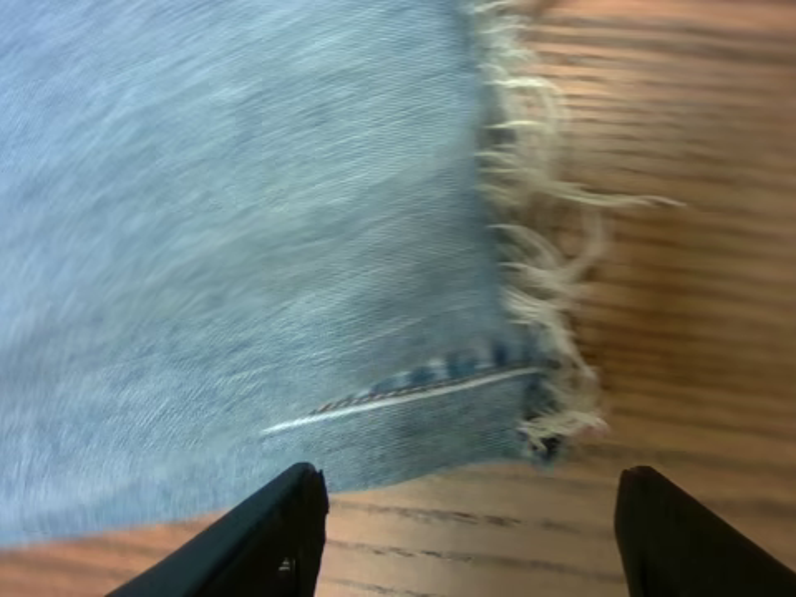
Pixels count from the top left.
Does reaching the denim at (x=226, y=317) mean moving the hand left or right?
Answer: left
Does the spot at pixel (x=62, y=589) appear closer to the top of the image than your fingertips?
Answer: no
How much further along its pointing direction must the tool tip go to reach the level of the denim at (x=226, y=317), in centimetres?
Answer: 4.7
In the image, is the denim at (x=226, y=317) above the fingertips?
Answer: yes
